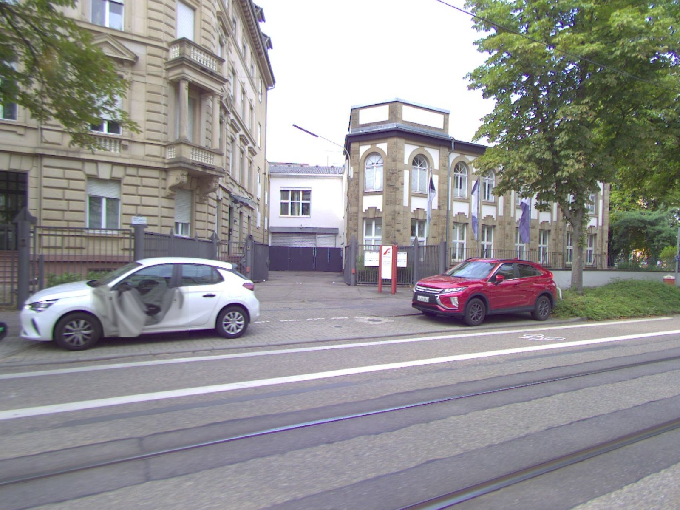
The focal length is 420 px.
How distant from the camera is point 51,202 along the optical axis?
48.5 ft

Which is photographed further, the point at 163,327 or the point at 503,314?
the point at 503,314

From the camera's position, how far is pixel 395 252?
62.0 feet

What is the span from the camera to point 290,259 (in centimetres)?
3604

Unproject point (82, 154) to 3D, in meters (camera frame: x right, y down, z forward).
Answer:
(-9.48, -3.56, 15.18)

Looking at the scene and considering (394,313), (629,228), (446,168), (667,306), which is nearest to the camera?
(394,313)

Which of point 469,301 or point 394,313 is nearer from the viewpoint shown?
point 469,301

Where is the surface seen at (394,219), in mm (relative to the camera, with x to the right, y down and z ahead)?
(2922, -1846, 22591)

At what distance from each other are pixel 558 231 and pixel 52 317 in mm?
30694

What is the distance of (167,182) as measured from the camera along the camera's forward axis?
16751 mm

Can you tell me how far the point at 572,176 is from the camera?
548 inches

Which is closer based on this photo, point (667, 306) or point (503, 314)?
point (503, 314)

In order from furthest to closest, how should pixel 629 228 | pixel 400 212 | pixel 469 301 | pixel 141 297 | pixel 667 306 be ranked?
pixel 629 228, pixel 400 212, pixel 667 306, pixel 469 301, pixel 141 297

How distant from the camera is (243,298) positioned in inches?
315

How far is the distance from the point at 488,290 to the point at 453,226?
1528 cm

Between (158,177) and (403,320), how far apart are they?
11.8 metres

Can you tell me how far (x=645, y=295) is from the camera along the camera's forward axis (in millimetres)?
14810

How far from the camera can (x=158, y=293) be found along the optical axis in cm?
719

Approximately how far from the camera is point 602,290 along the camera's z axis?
47.0 feet

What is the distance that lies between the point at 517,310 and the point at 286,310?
714 centimetres

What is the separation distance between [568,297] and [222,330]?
35.3 feet

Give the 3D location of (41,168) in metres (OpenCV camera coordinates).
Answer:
(-10.63, -2.96, 14.63)

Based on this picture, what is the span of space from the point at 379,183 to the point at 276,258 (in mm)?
15420
